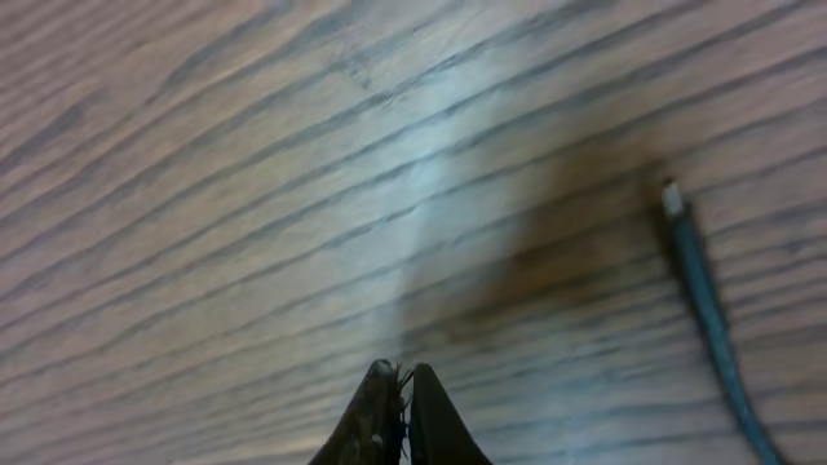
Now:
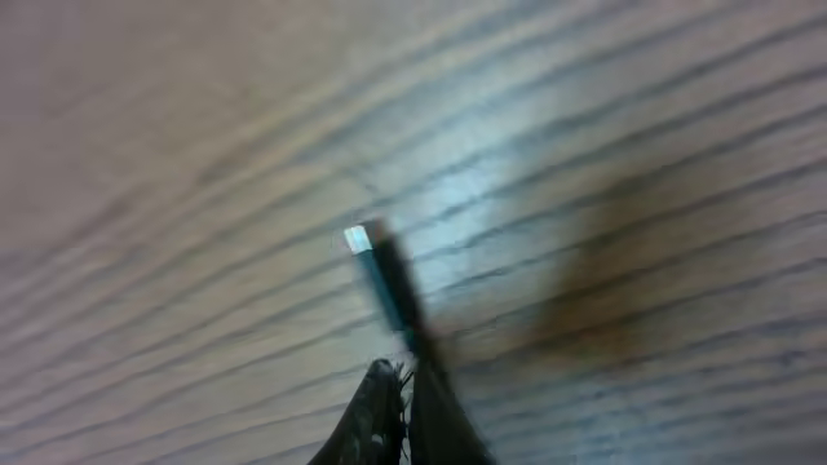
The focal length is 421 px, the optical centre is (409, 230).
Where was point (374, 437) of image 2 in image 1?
on the gripper
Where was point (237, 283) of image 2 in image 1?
[216, 197]
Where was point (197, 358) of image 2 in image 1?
[174, 281]
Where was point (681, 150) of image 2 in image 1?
[702, 32]
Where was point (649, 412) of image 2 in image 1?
[653, 310]
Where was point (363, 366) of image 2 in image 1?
[358, 279]
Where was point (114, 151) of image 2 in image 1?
[63, 50]
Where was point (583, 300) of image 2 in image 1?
[592, 198]
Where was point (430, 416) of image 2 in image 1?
on the gripper
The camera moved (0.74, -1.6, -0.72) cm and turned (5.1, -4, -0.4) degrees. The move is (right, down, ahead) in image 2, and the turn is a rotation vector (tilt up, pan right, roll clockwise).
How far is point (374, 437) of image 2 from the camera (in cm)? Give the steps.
In image 1: it moves with the camera, so can't triangulate
Estimated depth: about 6.2 cm
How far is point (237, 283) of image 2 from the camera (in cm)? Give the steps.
In image 1: (216, 197)
Lens distortion: small
Corrected for the turn = (216, 197) rotated by (-5.1, 4, 0.4) degrees = (251, 234)
Disparity in y = 234 - 283 = -49 px
Pixels from centre = 234 - 230 = 4 px
Depth = (focal length * move down - pixels from centre * move ahead) / disparity = (421 * (-1.6) - 4 * (-0.72)) / (-49) = (-673.6 - (-2.88)) / (-49) = -670.72 / (-49) = 13.7 cm
